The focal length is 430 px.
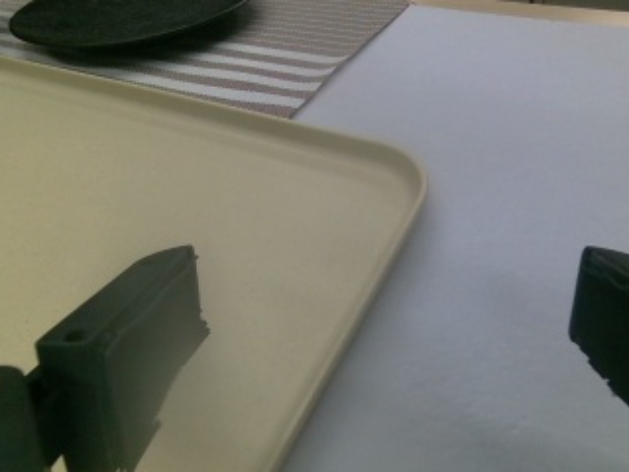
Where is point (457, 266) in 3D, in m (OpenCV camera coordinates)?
(0.059, 0.013, 0.174)

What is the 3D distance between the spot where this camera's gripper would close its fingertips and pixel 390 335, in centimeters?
5.5

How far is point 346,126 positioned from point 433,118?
0.167 feet

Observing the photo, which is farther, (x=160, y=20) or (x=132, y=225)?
(x=160, y=20)

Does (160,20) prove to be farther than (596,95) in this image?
Yes

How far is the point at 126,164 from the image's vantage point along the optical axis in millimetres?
237

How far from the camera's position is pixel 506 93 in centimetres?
25.7

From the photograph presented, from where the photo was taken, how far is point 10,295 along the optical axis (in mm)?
184

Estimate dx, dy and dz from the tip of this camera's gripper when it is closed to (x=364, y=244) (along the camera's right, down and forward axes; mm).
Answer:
(5, -3, 72)

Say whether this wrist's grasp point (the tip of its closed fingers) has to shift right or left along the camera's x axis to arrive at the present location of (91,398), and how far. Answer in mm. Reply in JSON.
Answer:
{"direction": "left", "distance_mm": 48}

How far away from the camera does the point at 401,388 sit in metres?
0.142

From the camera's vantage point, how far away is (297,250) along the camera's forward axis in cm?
18.5

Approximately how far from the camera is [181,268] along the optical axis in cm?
8.5

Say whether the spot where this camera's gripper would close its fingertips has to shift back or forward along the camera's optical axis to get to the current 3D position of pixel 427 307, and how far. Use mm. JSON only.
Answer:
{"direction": "forward", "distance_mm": 51}

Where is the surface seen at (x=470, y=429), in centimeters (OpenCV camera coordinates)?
(4.9, 6.1, 13.0)

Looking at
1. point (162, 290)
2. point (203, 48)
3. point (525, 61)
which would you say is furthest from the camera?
point (203, 48)

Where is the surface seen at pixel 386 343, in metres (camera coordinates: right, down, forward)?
(0.026, 0.039, 0.155)

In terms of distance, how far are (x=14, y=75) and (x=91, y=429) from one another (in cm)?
35.6

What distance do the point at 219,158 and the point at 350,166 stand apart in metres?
0.071

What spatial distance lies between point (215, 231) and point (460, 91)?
0.578 ft

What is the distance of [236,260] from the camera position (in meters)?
0.185

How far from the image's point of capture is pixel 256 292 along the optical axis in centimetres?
17.3

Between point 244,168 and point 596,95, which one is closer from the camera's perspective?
point 244,168

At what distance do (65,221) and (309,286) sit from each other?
4.94 inches

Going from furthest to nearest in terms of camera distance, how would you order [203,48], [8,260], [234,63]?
[203,48] → [234,63] → [8,260]

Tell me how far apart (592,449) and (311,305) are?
0.336 ft

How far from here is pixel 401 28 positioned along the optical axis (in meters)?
0.334
